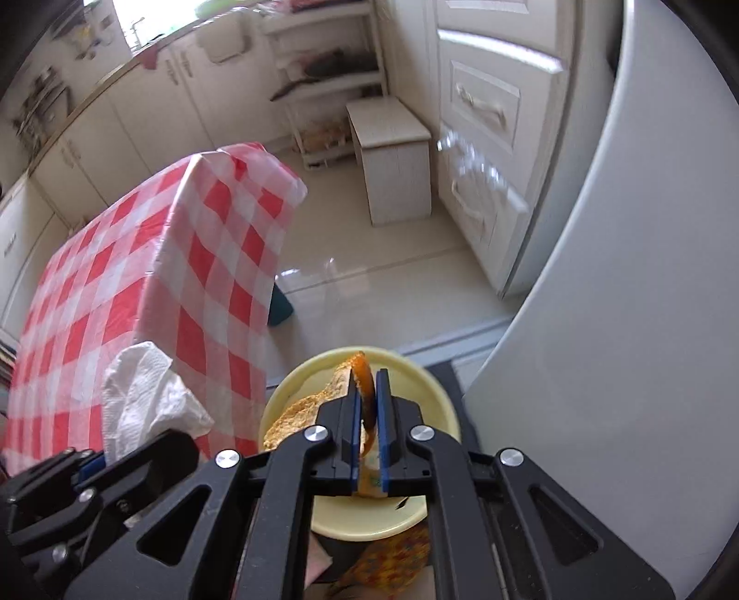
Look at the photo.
Which one is less deep in the scene, point column 178, row 202 or point column 410, row 240?
point column 178, row 202
how far between point column 410, row 240 and point column 424, row 233
Use millimetres. Leave out the unit.
45
Who's farther from the camera here, point column 237, row 208 or point column 402, row 510?
point column 237, row 208
